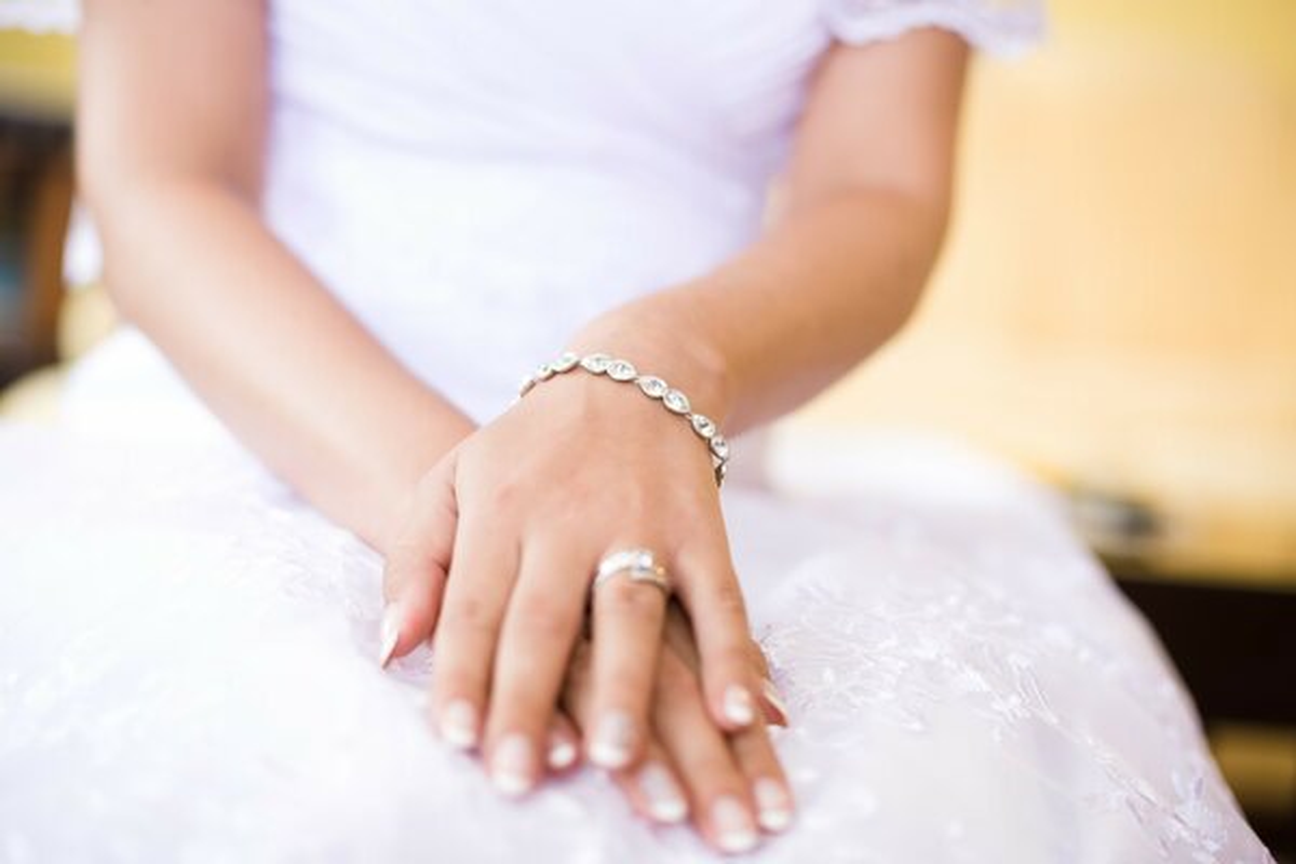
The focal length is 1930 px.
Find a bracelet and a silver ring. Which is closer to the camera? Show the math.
Bracelet: at (646, 389), depth ≈ 58.5 cm
Silver ring: at (633, 569), depth ≈ 53.1 cm
Depths: 53.1 < 58.5
Closer to the camera: silver ring
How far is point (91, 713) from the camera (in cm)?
51.5
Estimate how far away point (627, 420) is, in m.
0.574
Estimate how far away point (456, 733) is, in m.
0.493
